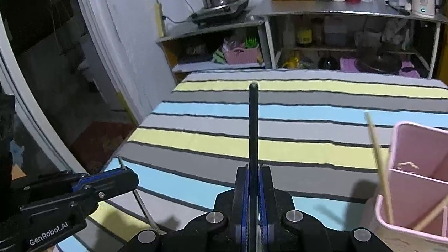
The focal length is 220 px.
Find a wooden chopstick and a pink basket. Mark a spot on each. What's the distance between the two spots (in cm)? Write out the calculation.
Wooden chopstick: at (383, 179), depth: about 13.9 cm
Pink basket: at (239, 55), depth: about 126.2 cm
Offset across the image: about 44.8 cm
Depth offset = 126.2 - 13.9 = 112.3 cm
Total distance = sqrt(offset across the image^2 + depth offset^2) = sqrt(44.8^2 + 112.3^2) = 120.9 cm
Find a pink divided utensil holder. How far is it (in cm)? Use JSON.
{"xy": [429, 159], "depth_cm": 17.0}
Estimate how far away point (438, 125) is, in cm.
31.2
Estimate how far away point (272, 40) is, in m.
1.203
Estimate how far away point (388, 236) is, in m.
0.142
